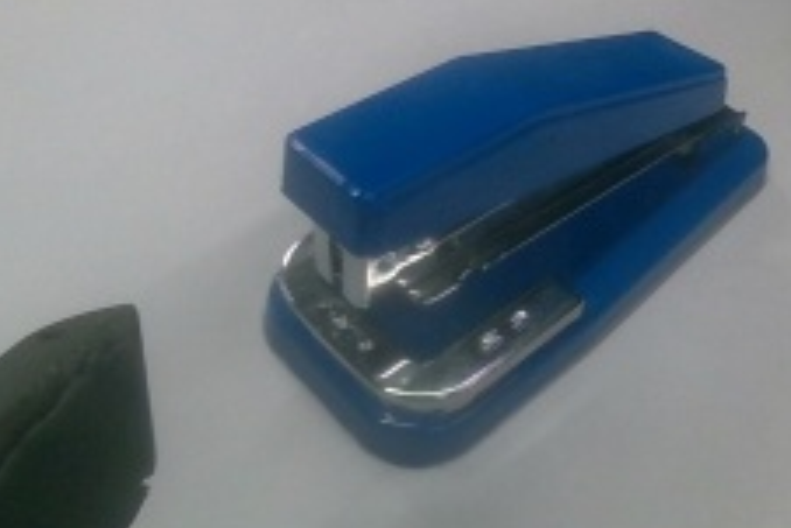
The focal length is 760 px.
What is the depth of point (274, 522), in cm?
14.1
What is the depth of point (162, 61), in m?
0.237
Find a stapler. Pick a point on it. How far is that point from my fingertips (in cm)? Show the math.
Where the fingertips would meet: pixel (485, 337), depth ≈ 11.4 cm
Stapler: pixel (509, 190), depth ≈ 14.0 cm
Forward = object depth - fingertip depth = 14.0 - 11.4 = 2.6 cm
Right of the fingertips ≈ 0.7 cm
Down from the fingertips ≈ -2.5 cm
Distance = √(forward² + right² + down²) = √(2.6² + 0.7² + (-2.5)²) = 3.7 cm
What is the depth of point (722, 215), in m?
0.190
